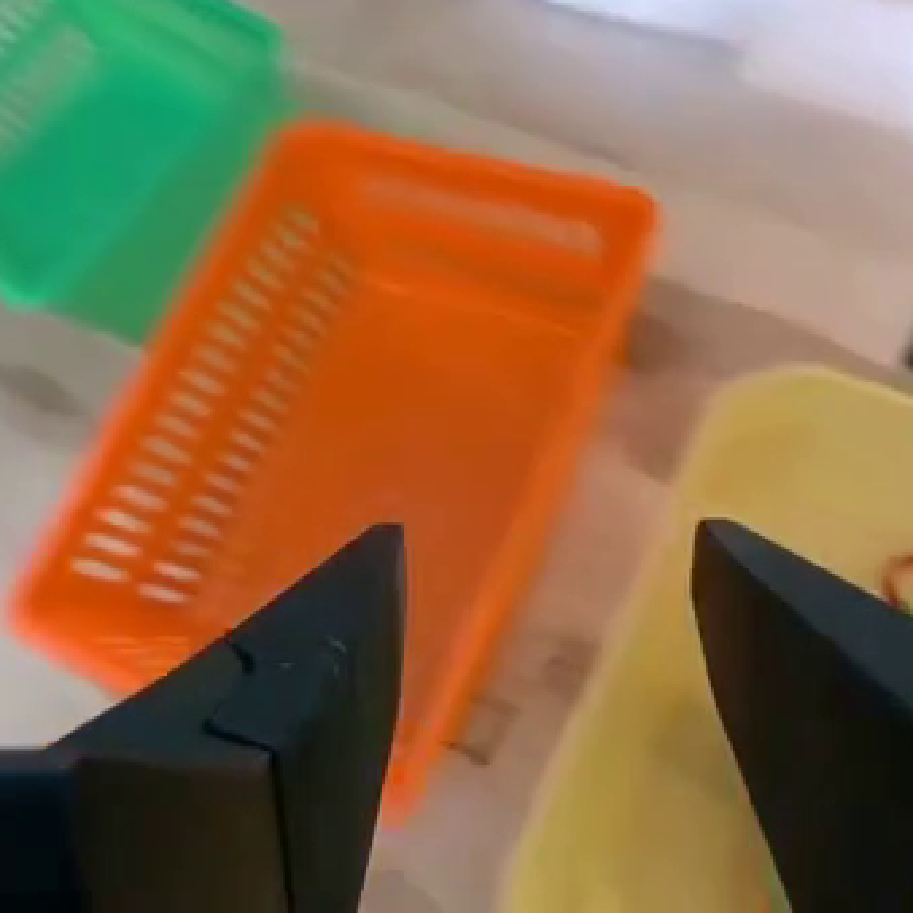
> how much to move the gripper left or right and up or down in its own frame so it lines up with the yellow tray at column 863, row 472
0.086 m to the right / 0.036 m down
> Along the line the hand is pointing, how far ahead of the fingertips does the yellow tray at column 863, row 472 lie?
0.113 m
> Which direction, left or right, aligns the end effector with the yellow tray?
Right
